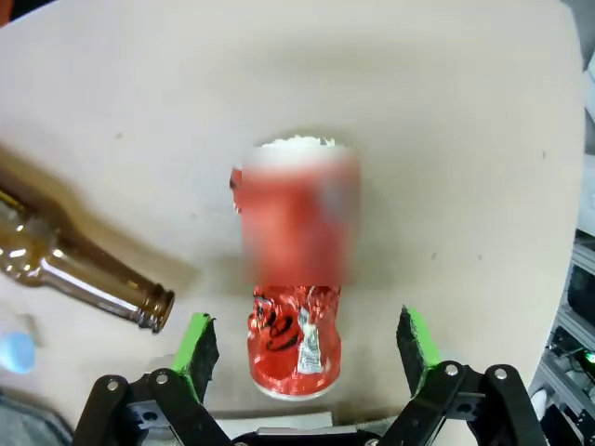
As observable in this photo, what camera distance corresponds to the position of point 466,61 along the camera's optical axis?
0.527 feet

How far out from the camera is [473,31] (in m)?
0.155

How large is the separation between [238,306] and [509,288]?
0.613 ft

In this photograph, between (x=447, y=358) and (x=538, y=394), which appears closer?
(x=447, y=358)

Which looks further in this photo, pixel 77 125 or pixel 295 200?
pixel 77 125

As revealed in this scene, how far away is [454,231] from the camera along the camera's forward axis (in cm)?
19.0

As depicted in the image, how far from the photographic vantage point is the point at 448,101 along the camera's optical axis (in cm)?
16.8

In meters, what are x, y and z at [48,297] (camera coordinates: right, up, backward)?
(-0.180, -0.049, -0.194)

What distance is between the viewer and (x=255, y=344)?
0.551ft

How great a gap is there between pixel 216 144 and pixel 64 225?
0.099m

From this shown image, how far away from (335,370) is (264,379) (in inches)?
1.47

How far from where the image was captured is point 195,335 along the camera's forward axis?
116mm

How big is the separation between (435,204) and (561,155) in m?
0.108

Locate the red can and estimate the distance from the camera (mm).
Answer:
[293, 308], 157 mm

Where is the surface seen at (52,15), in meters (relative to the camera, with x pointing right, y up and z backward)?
(-0.154, 0.135, -0.139)

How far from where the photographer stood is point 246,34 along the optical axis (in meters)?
0.154

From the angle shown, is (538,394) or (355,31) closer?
(355,31)

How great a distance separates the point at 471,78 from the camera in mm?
164
